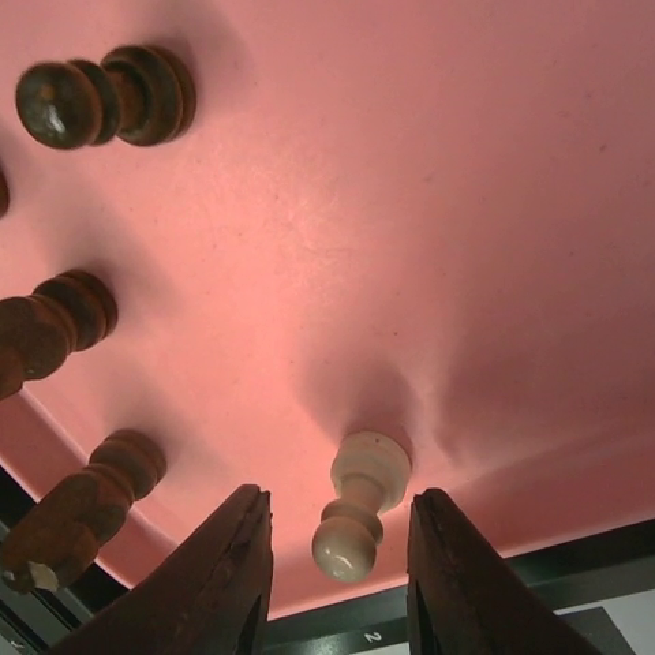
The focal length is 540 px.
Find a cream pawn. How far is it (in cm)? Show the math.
Location: (362, 504)
Endpoints: (333, 578), (384, 434)
Span in pixels = √((384 - 333)² + (578 - 434)²) = 153 px
Actual span ≈ 2.9 cm
Distance = focal length · actual span / span in pixels = 540 · 2.9 / 153 = 10.2 cm
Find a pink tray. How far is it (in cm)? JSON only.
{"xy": [475, 205], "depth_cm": 8.4}
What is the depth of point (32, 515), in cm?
10.7
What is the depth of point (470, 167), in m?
0.082
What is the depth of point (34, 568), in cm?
9.9
